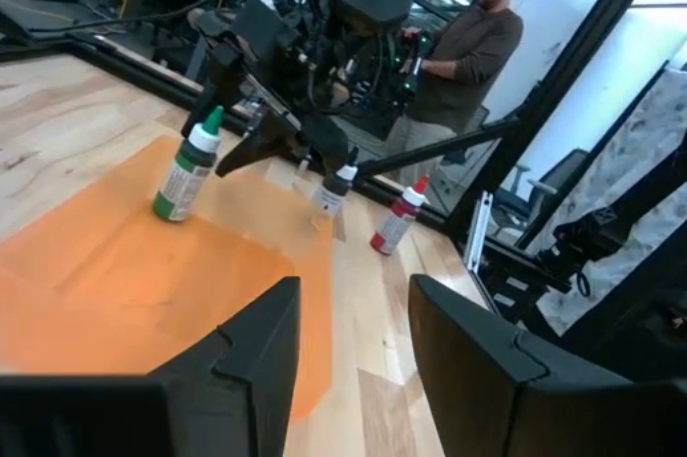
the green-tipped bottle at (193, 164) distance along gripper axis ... 30.2 centimetres.
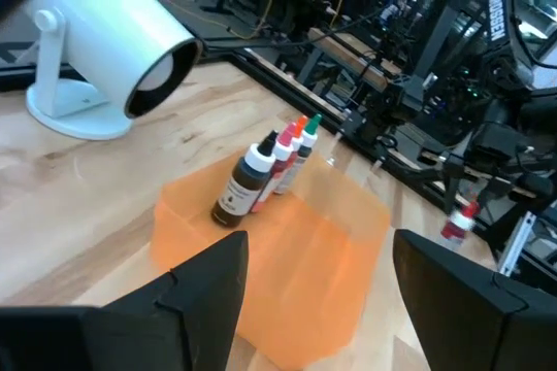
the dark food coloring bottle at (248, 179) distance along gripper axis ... 21.9 centimetres.
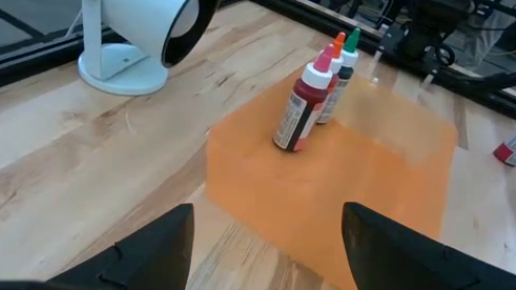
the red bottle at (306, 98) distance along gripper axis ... 25.1 centimetres.
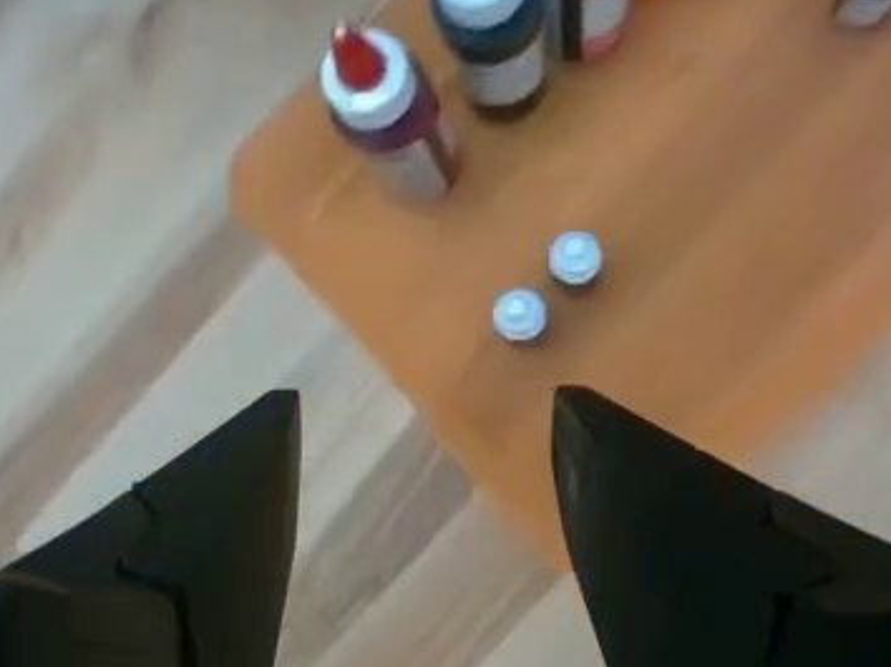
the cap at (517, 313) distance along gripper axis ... 16.4 centimetres.
